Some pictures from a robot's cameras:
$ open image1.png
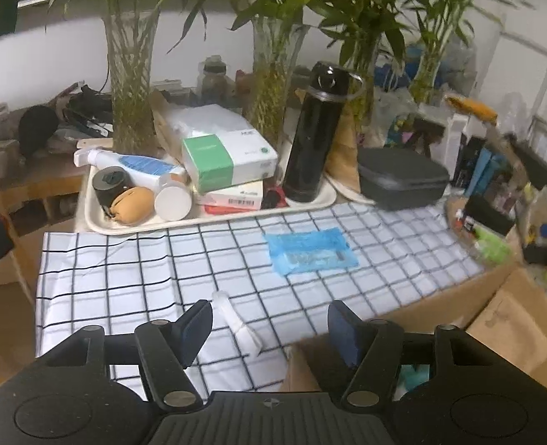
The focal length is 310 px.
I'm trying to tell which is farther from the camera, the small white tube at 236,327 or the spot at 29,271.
spot at 29,271
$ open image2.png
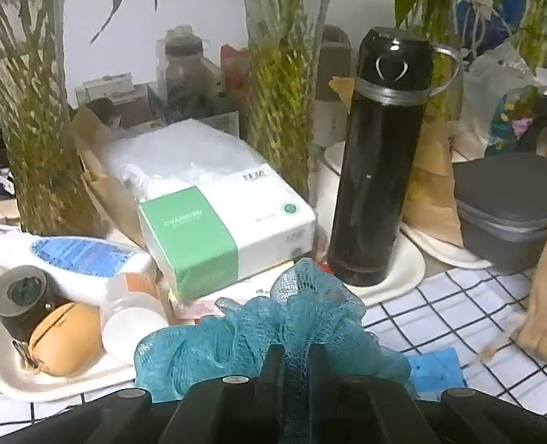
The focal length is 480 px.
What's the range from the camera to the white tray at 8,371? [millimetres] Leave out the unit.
342
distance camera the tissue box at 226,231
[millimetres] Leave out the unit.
386
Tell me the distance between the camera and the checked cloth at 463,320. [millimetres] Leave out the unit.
424
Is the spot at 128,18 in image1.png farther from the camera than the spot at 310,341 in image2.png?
Yes
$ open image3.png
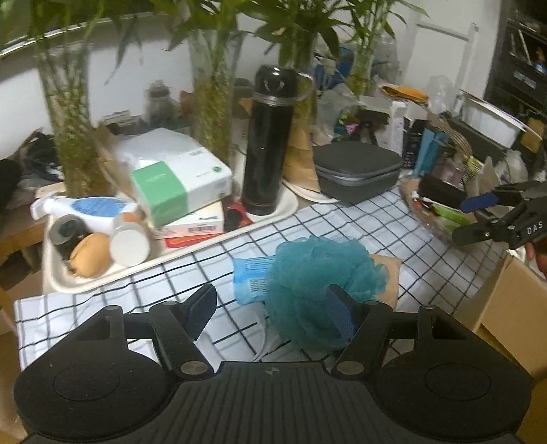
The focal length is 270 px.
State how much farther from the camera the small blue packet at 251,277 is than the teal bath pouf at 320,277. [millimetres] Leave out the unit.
104
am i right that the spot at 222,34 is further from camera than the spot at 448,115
No
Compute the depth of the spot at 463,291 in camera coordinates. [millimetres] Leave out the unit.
355
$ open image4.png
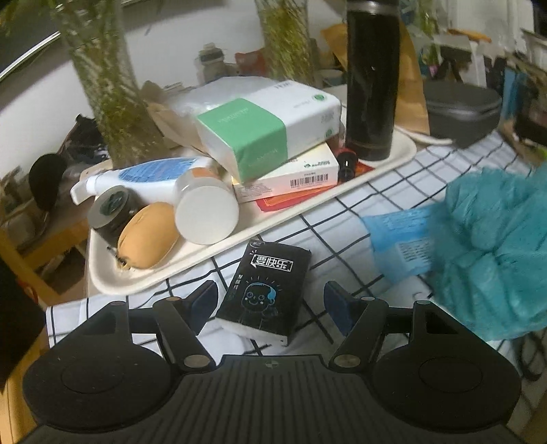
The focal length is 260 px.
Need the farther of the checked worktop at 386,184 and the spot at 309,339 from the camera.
checked worktop at 386,184
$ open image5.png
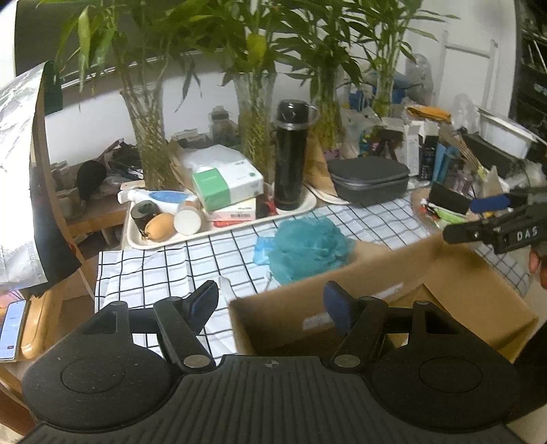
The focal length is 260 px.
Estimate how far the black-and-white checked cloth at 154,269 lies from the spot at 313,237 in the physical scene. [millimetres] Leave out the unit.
292
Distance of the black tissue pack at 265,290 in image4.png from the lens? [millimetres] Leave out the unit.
165
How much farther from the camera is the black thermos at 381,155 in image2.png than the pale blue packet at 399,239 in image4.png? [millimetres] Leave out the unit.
195
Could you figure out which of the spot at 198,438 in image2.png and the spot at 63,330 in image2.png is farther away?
spot at 63,330 in image2.png
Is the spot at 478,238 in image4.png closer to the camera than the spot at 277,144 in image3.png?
Yes
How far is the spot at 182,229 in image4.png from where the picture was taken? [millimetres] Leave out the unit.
197
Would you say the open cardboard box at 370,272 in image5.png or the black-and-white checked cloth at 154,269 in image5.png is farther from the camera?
black-and-white checked cloth
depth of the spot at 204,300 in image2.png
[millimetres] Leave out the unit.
397
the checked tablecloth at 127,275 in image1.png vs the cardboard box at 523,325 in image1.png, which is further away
checked tablecloth
